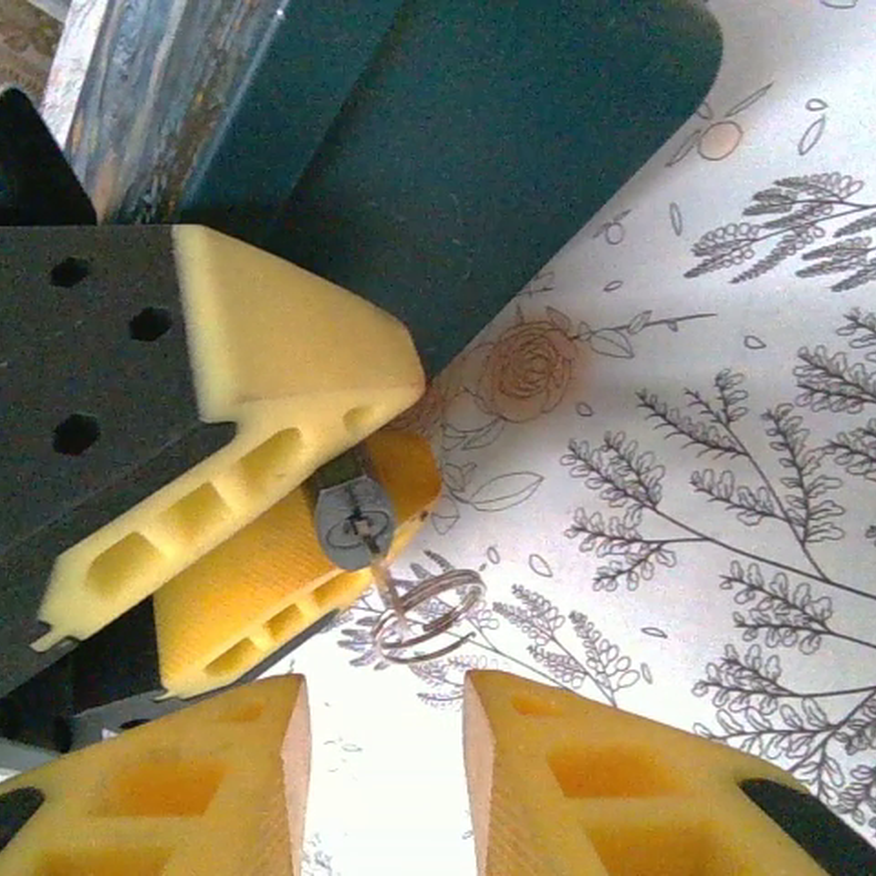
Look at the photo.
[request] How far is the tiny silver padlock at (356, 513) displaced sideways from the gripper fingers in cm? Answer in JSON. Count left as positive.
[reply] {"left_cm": 0.4}
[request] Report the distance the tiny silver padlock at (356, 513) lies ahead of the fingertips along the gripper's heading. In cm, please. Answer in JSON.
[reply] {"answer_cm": 2.6}
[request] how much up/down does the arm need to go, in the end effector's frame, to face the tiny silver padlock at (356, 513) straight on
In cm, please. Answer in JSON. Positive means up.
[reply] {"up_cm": 1.4}
